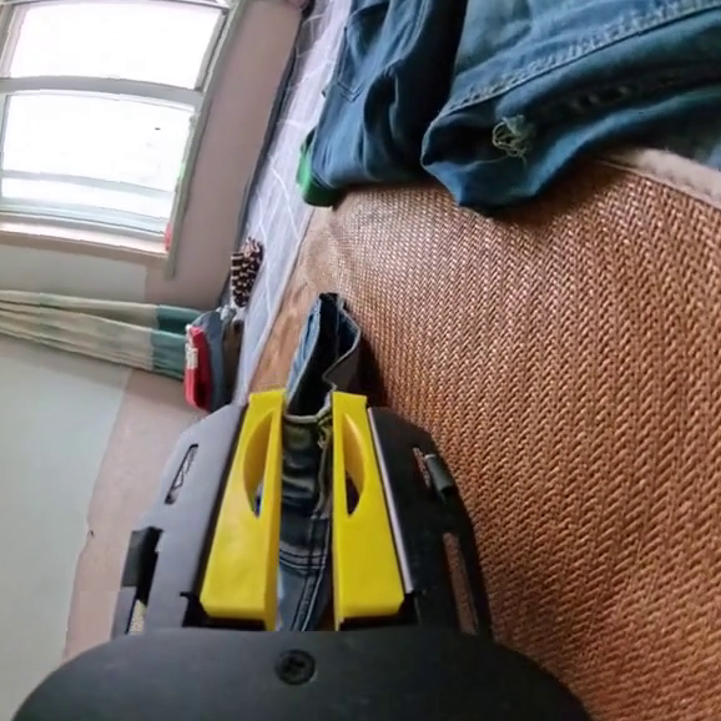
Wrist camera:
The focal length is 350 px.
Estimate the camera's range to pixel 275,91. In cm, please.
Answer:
Looks like 159.4 cm.
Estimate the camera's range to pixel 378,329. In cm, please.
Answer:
Looks like 29.9 cm.
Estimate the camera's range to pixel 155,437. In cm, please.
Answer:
Looks like 194.7 cm.
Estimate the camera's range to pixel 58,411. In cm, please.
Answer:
Looks like 169.5 cm.
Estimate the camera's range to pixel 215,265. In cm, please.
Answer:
Looks like 221.1 cm.
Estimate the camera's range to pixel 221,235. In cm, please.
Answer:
Looks like 209.1 cm.
